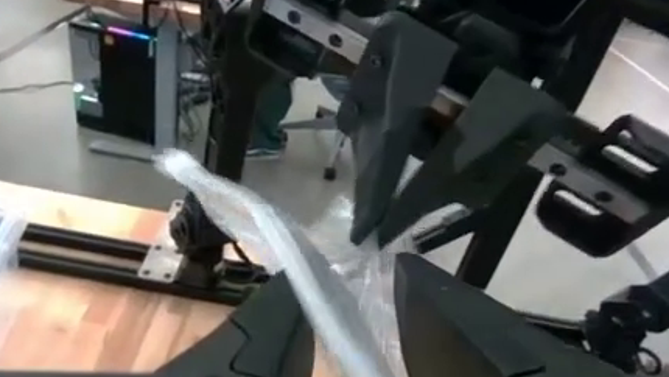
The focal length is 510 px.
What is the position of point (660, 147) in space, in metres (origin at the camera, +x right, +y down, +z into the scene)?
(0.118, -0.015, 0.189)

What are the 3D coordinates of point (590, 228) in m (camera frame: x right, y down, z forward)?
(0.102, 0.016, 0.208)

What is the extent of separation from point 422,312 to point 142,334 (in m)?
0.634

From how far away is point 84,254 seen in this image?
71.4cm

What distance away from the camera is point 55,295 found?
658 millimetres

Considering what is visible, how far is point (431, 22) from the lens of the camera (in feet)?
0.640

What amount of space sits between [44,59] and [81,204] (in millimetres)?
2704

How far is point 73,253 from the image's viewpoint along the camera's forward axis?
0.713 meters

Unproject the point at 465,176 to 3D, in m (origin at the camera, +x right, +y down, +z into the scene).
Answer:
(0.044, -0.004, 0.175)

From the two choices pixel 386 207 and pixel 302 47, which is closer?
pixel 386 207

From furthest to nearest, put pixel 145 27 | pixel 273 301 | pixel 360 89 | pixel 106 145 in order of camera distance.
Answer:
pixel 106 145, pixel 145 27, pixel 360 89, pixel 273 301

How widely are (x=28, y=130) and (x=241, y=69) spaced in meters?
2.304

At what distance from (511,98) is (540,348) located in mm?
125

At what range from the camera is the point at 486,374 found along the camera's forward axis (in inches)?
2.57

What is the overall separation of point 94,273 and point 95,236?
7.8cm

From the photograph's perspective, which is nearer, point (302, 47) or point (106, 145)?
point (302, 47)

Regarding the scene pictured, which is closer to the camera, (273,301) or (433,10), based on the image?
(273,301)

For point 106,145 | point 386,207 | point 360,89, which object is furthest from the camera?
point 106,145

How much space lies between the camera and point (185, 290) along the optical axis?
70.0cm

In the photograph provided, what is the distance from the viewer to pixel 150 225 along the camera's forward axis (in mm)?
799

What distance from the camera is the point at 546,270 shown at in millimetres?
2323

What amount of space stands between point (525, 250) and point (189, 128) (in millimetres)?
1720

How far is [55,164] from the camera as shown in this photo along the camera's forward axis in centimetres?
214.2
